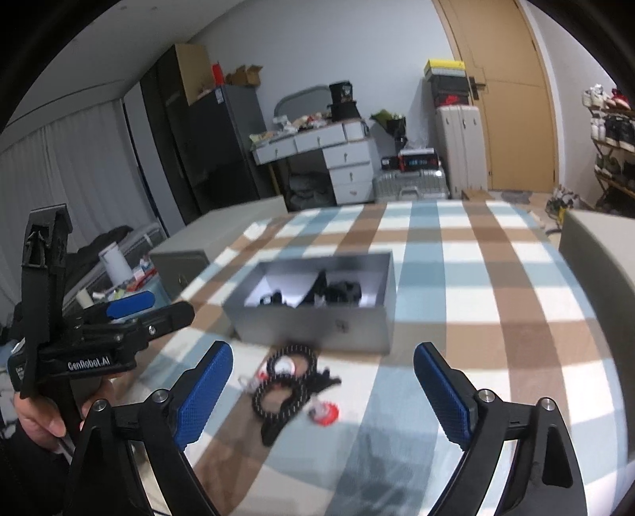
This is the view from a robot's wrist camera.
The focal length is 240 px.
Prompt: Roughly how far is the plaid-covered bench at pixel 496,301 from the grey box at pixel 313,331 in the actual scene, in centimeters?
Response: approx 21.5 cm

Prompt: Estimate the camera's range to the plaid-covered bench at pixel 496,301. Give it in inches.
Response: Close to 9.3 in.

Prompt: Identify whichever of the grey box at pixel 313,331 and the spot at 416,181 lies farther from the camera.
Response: Farther: the spot at 416,181

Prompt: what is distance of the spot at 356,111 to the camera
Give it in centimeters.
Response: Around 148.1 cm.

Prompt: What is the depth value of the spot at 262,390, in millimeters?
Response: I'd say 204 mm.

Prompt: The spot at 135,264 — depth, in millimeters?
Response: Roughly 1326 mm from the viewpoint.

